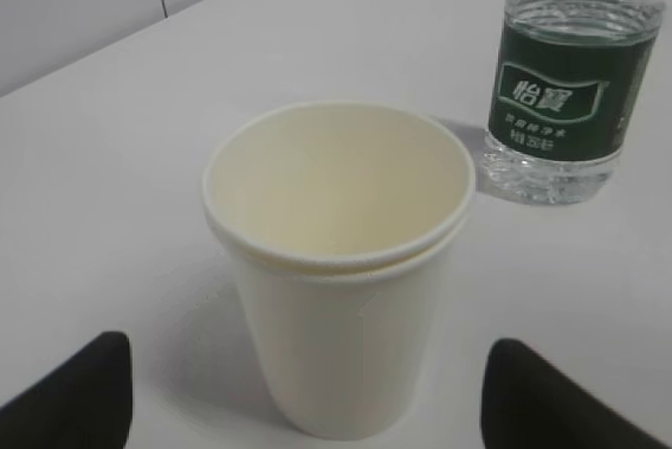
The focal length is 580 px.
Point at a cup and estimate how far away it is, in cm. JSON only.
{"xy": [338, 264], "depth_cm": 12.8}
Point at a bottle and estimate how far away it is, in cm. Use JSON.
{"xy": [569, 77], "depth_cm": 23.9}
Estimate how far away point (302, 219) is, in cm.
19.5
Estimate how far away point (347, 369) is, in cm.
15.8
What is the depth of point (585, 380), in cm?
20.2
